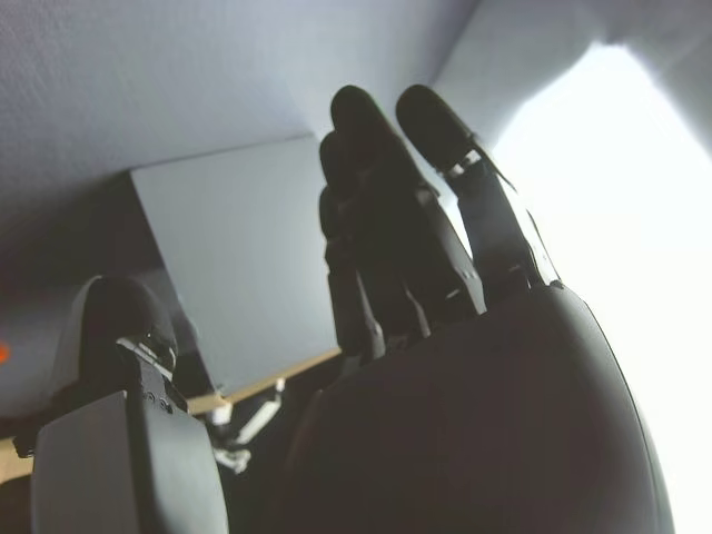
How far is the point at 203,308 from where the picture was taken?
23.6 cm

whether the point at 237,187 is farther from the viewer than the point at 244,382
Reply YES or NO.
YES

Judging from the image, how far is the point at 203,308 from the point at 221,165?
11.4 cm

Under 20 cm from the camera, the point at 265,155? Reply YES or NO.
NO

